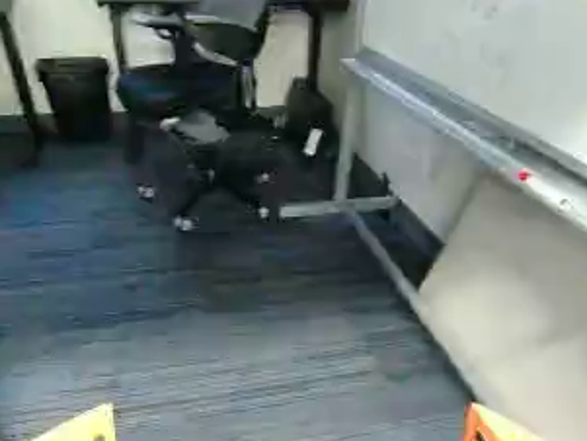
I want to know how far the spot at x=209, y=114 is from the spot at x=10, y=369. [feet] roughly 3.9 feet
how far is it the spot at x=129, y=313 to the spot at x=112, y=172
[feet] approx 3.9 feet
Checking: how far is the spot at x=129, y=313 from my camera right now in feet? The camera is 5.0 feet from the spot at x=129, y=313.
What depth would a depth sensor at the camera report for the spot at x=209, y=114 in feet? Approximately 6.5 feet.
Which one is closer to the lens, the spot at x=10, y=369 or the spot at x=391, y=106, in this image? It's the spot at x=10, y=369.
